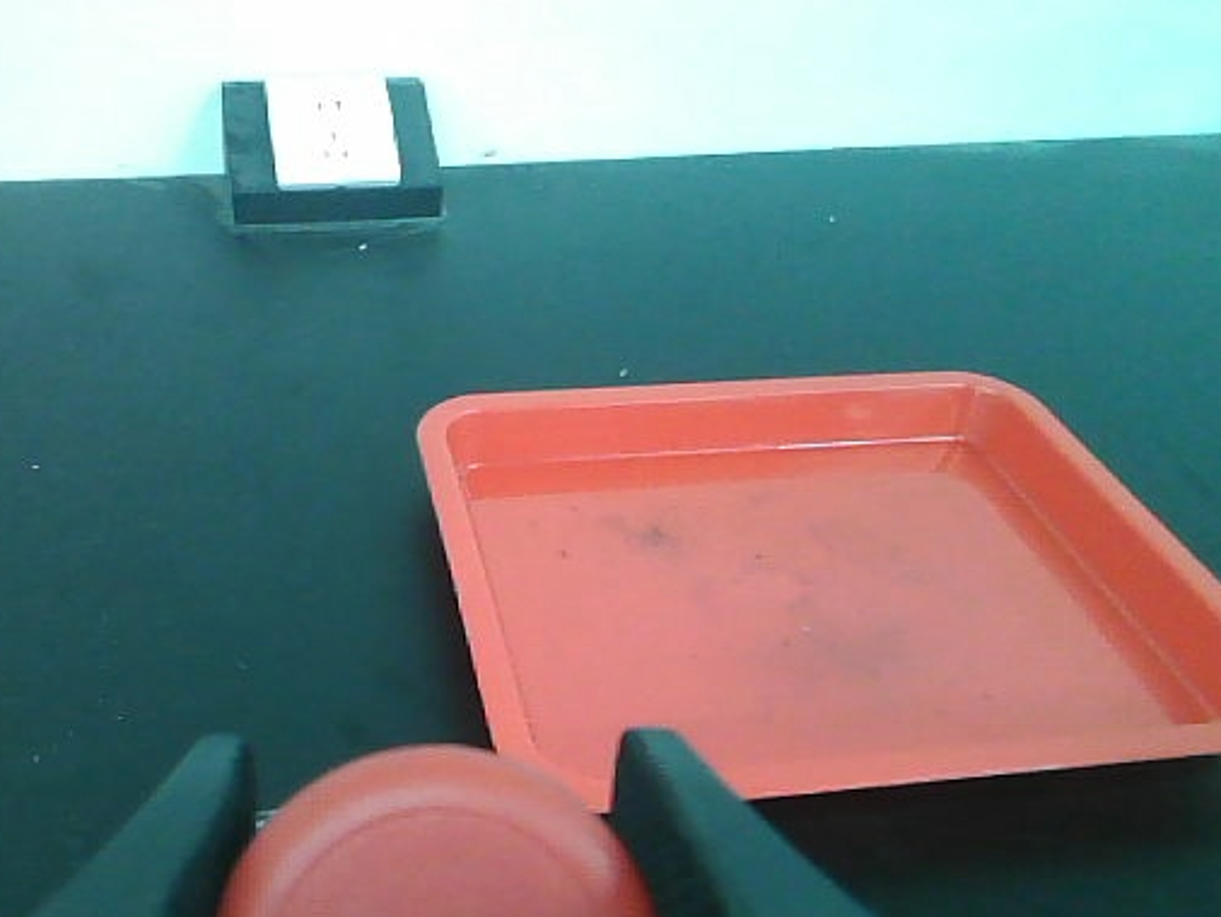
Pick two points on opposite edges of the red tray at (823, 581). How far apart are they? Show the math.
Actual size ≈ 32.8 cm
Edges: (461, 606), (1190, 556)
Apparent size = √((1190 - 461)² + (606 - 556)²) = 731 px
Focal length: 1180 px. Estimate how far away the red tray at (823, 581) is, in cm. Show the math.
Distance from the camera = focal length · actual size / apparent size = 1180 · 32.8 / 731 = 52.9 cm
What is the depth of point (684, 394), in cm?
62.0
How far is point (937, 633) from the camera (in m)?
0.529
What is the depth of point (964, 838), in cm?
44.7
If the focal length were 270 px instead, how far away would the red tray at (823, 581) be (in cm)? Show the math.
Distance from the camera = focal length · actual size / apparent size = 270 · 32.8 / 731 = 12.1 cm
